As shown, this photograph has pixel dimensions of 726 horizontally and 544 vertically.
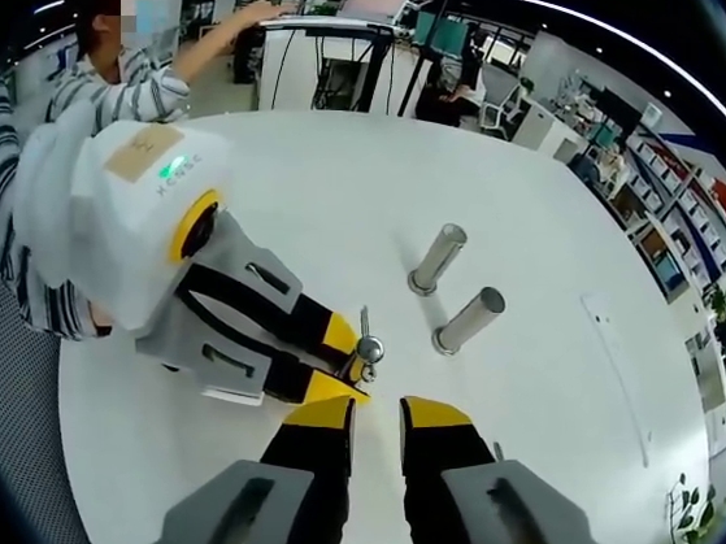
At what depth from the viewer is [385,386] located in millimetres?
173

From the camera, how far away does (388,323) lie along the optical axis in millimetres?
203

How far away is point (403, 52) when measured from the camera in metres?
1.459

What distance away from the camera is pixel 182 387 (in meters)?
0.137

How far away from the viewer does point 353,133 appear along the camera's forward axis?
39.0 cm

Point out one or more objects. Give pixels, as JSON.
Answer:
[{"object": "person", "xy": [126, 72]}]

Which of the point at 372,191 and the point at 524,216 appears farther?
the point at 524,216

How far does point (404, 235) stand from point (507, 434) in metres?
0.204

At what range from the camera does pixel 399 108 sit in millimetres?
1773

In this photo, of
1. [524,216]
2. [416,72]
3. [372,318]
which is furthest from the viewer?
[416,72]

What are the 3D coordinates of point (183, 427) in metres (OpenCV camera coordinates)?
(-0.110, 0.095, 0.122)

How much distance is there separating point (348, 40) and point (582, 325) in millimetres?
2112

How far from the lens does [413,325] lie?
0.208 meters

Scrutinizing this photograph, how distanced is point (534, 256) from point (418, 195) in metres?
0.172

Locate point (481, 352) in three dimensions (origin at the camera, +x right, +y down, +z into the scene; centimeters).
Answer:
(9.8, 6.6, 20.6)

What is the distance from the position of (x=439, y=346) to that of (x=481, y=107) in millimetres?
2399

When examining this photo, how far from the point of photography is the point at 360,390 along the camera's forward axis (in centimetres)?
15.4

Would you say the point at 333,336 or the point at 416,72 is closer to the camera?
the point at 333,336
